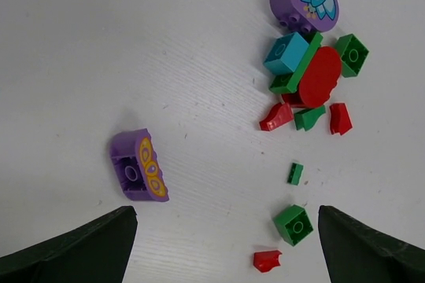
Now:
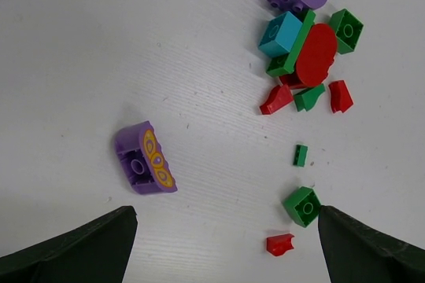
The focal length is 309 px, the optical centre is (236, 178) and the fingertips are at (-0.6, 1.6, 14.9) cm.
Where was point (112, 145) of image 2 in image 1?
[108, 149]
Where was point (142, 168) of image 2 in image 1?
[136, 175]
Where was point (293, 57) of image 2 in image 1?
[297, 77]
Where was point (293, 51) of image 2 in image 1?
[298, 71]
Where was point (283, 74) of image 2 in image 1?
[286, 93]
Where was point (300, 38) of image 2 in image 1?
[305, 59]
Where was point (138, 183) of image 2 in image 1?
[130, 189]
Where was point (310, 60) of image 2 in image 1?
[313, 82]
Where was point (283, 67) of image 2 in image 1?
[286, 86]
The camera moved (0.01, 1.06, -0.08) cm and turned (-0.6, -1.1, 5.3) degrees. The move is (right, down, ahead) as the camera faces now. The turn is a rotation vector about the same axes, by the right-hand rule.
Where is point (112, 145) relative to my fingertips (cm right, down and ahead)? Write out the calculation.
Same point in image 1: (108, 149)
Lens distortion: small
With the camera's turn undone = (108, 149) rotated by (0.6, 1.1, -5.3) degrees = (113, 158)
Disparity in y = 158 − 145 = 13 px
Pixels from centre = 158 − 178 = -20 px
Depth = (focal length × move down − pixels from centre × move ahead) / disparity = (309 × 1.06 − (-20) × (-0.08)) / 13 = (327.54 − 1.6) / 13 = 325.94 / 13 = 25.1 cm
Right of the camera = (x − centre x) × depth / focal length = (112 − 236) × 25.1 / 309 = -10.1 cm
Down from the camera = (y − centre y) × depth / focal length = (145 − 178) × 25.1 / 309 = -2.7 cm
Offset = (right, down, depth) − fingertips = (-10.1, -2.7, 25.1) − (-0.6, 1.6, 14.9) = (-9.5, -4.3, 10.2) cm
Would closing now pinch that exact spot? no
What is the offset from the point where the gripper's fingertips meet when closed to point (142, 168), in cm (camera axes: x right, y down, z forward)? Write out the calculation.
Same point in image 1: (136, 175)
Lens distortion: small
With the camera's turn undone = (136, 175) rotated by (0.6, 1.1, -5.3) degrees = (143, 181)
Disparity in y = 181 − 168 = 13 px
Pixels from centre = 181 − 178 = 3 px
Depth = (focal length × move down − pixels from centre × move ahead) / disparity = (309 × 1.06 − 3 × (-0.08)) / 13 = (327.54 − (-0.24)) / 13 = 327.78 / 13 = 25.2 cm
Right of the camera = (x − centre x) × depth / focal length = (142 − 236) × 25.2 / 309 = -7.7 cm
Down from the camera = (y − centre y) × depth / focal length = (168 − 178) × 25.2 / 309 = -0.8 cm
Offset = (right, down, depth) − fingertips = (-7.7, -0.8, 25.2) − (-0.6, 1.6, 14.9) = (-7.1, -2.4, 10.3) cm
Would closing now pinch that exact spot? no
